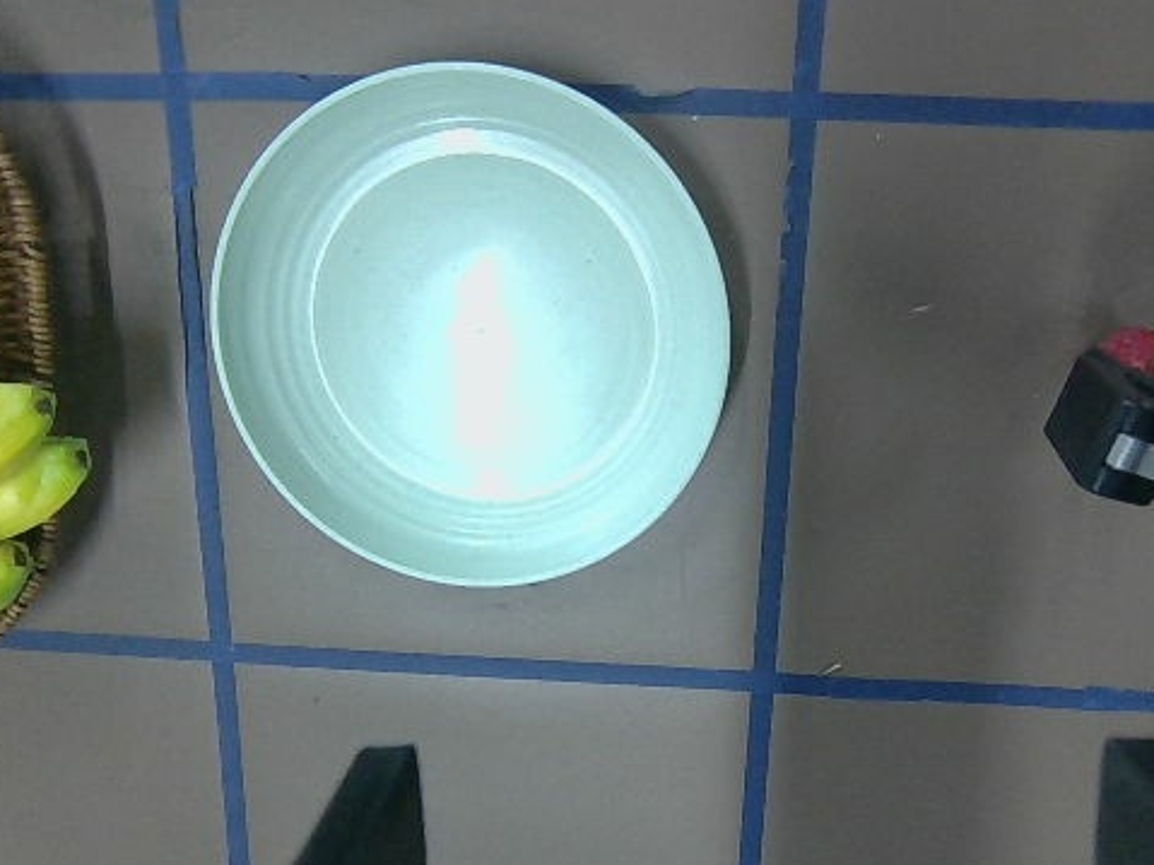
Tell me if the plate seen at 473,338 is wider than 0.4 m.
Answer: No.
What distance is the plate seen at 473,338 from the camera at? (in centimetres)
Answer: Maybe 44.2 cm.
